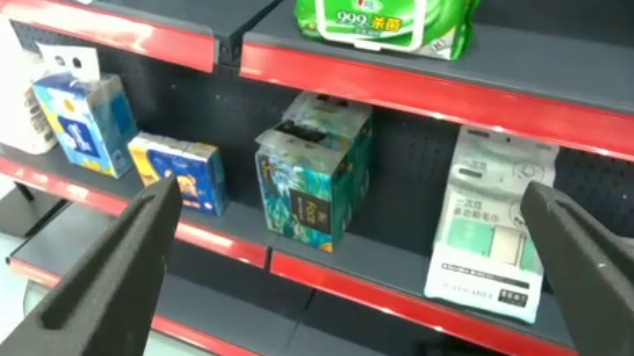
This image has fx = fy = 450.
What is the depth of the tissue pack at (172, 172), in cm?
96.1
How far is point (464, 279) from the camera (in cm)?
73.3
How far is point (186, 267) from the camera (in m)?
1.365
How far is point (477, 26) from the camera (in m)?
0.536
